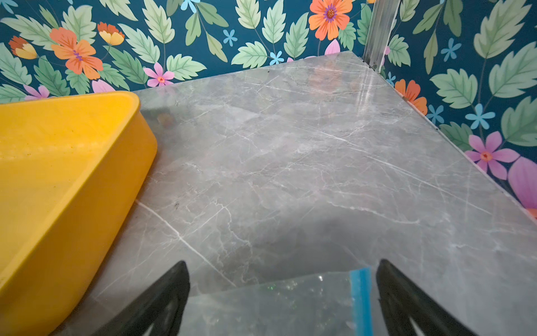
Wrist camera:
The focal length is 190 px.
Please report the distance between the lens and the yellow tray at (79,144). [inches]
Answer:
11 inches
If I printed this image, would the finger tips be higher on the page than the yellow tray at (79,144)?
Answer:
No
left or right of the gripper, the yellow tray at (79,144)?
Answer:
Left
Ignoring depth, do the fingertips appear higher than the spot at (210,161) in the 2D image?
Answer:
No
